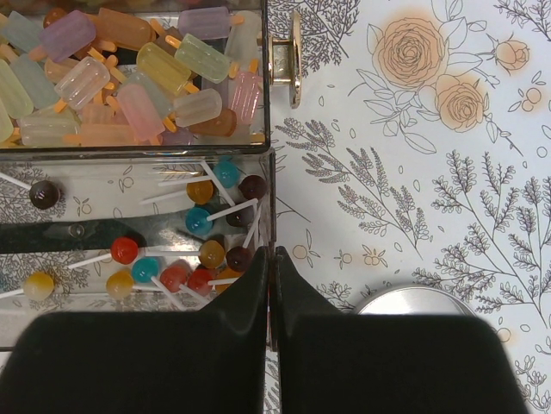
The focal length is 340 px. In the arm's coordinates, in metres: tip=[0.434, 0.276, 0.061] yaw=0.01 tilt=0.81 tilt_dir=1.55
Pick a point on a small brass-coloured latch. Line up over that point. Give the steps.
Small brass-coloured latch: at (284, 51)
Going straight down, the gripper lands at: (272, 242)
Offset right in the picture ≈ 0.006 m
Offset up in the picture ≈ 0.097 m
Picture right, in the arm's axes = (cos(yaw), sin(yaw)) = (cos(0.01), sin(0.01)) = (1.000, 0.010)
Picture up, in the arm's axes = (-sin(yaw), cos(yaw)) = (-0.010, 1.000)
Move = offset right × picture right + offset up × picture up = 0.006 × (1.000, 0.010) + 0.097 × (-0.010, 1.000) = (0.005, 0.097) m
New position = tip + move = (0.434, 0.276) + (0.005, 0.097) = (0.439, 0.373) m
Distance to move = √(0.005² + 0.097²) = 0.097 m
Lined up already (within 0.02 m)? 0.097 ≥ 0.02, so no
